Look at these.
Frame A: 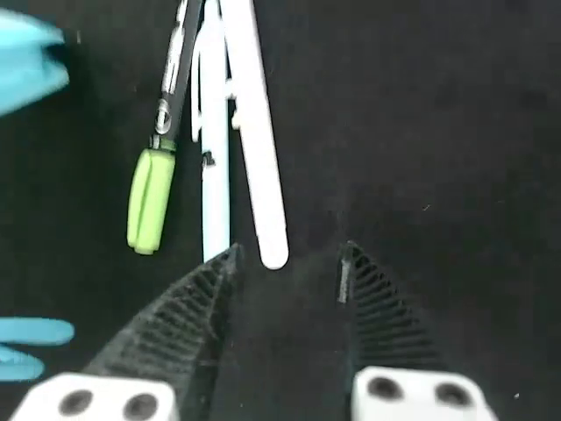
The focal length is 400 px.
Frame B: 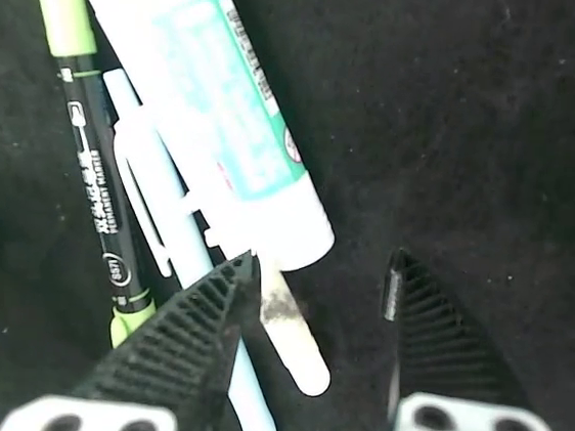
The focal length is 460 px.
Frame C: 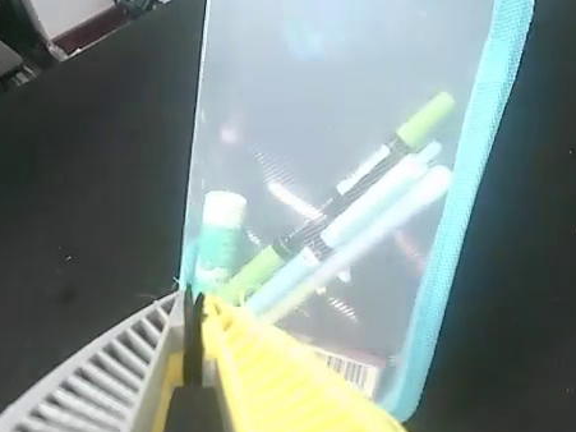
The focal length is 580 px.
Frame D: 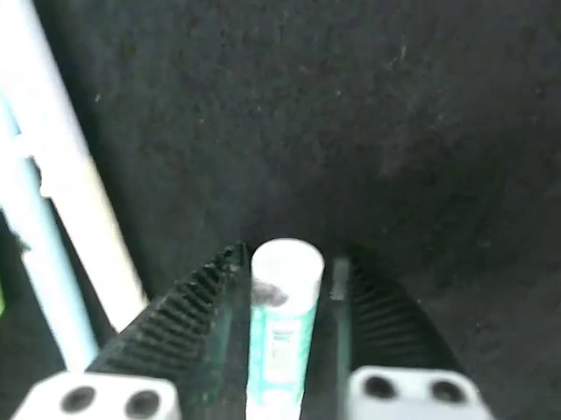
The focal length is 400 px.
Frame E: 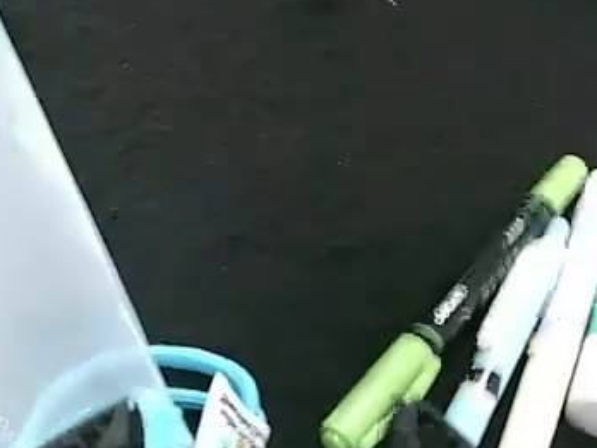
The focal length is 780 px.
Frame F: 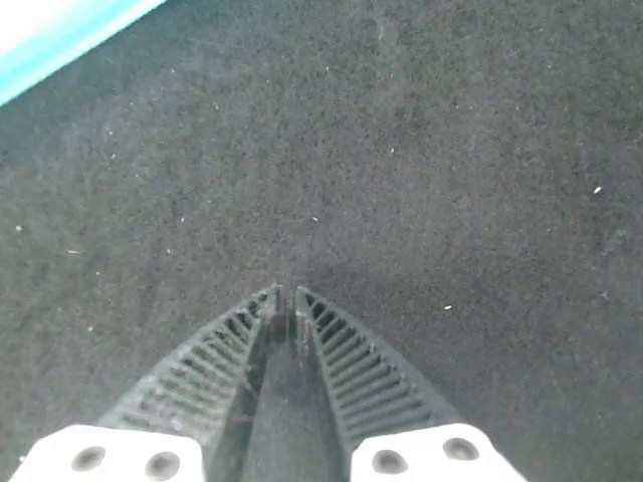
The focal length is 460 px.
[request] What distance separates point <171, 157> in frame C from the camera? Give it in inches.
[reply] 16.8
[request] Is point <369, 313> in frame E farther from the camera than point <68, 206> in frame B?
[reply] yes
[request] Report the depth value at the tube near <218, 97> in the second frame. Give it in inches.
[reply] 4.2
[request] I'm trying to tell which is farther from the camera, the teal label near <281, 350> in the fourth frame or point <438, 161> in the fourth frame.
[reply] teal label near <281, 350> in the fourth frame
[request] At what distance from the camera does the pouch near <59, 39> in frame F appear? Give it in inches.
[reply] 6.1
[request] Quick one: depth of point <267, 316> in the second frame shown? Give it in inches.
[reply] 5.7
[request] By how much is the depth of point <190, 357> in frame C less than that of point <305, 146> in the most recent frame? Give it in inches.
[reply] 1.2
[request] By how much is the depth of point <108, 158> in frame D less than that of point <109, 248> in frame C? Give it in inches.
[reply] 10.7
